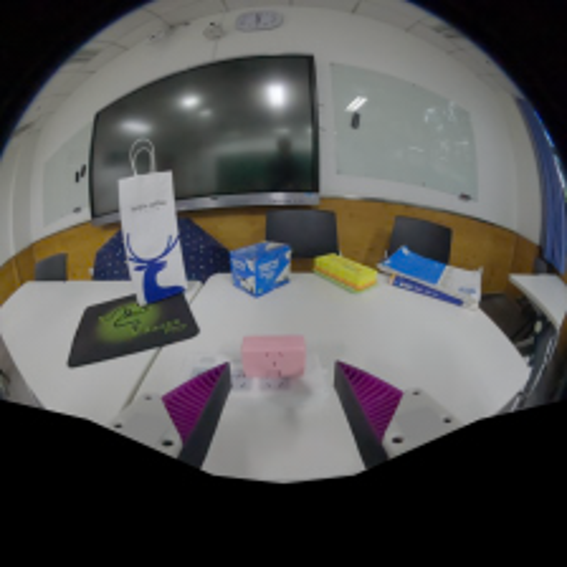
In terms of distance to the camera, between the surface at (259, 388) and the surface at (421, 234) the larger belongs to the surface at (421, 234).
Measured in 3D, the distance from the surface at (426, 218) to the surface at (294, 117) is 50 inches.
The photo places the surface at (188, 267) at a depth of 42 inches.
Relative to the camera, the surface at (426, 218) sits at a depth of 58 inches.
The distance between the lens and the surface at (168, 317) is 16 inches.
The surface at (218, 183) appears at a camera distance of 50 inches.
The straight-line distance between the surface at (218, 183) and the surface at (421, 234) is 53 inches.
